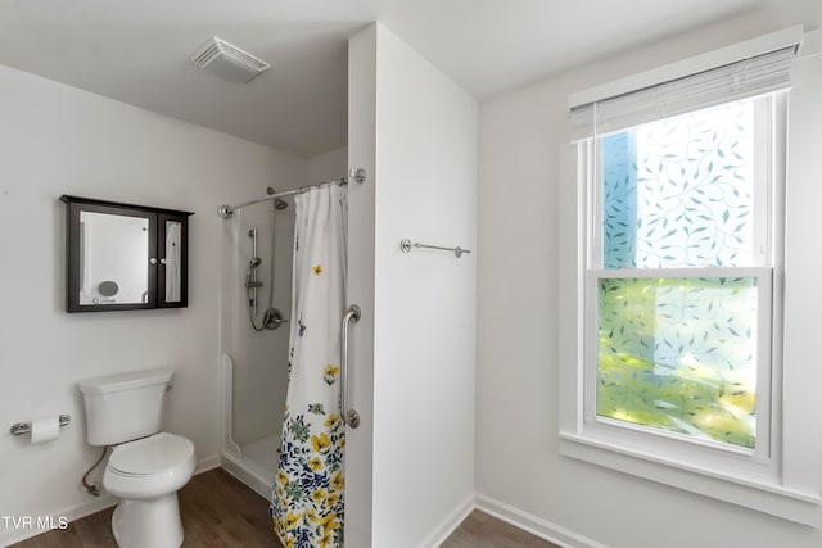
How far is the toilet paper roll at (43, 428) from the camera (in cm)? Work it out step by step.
Endpoints: (30, 430), (60, 430)
Real size ≈ 14.8 cm
Size in the image = 60 − 30 = 30 px
Focal length ≈ 360 px
Distance from the camera = focal length × real size / size in the image = 360 × 14.8 / 30 = 177.6 cm
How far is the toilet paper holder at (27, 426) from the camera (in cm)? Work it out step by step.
Endpoints: (9, 431), (71, 418)
Real size ≈ 30.6 cm
Size in the image = √((71 − 9)² + (431 − 418)²) = 63 px
Distance from the camera = focal length × real size / size in the image = 360 × 30.6 / 63 = 174.9 cm
